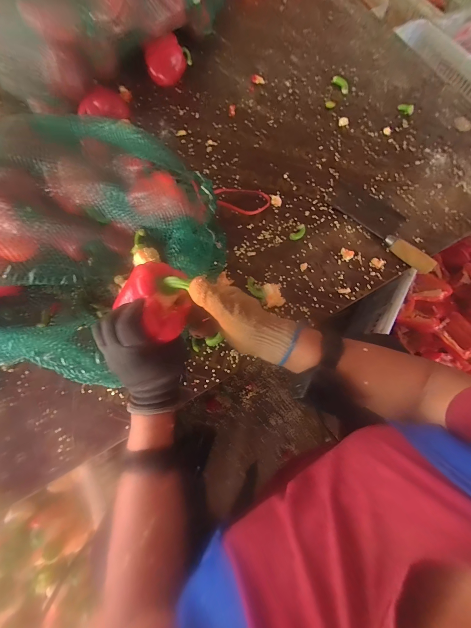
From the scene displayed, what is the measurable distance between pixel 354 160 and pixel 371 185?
0.073 m

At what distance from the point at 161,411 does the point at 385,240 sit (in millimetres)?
519

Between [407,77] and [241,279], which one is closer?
[241,279]

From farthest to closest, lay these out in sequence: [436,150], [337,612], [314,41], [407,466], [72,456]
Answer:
[314,41], [436,150], [72,456], [407,466], [337,612]

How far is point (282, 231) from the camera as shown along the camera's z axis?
54.7 centimetres

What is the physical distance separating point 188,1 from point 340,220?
57.8 cm

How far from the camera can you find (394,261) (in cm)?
53.5

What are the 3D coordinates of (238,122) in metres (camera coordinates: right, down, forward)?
(0.007, -0.450, 0.624)

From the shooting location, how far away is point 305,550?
0.631 feet

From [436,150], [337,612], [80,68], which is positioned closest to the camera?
[337,612]

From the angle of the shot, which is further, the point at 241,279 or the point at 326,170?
the point at 326,170

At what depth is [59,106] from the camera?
580mm

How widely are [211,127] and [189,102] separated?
96 millimetres

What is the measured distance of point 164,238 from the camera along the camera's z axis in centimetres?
47.5

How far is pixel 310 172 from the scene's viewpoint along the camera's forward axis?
586 millimetres

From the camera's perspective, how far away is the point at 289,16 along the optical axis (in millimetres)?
735

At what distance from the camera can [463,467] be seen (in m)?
0.186

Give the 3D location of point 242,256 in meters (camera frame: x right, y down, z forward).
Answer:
(0.014, -0.115, 0.531)

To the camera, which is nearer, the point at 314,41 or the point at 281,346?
the point at 281,346

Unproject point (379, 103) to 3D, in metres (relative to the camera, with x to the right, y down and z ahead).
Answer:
(0.346, -0.510, 0.642)

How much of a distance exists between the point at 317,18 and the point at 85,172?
783mm

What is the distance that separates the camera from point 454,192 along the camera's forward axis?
0.578 m

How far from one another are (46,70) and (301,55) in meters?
0.599
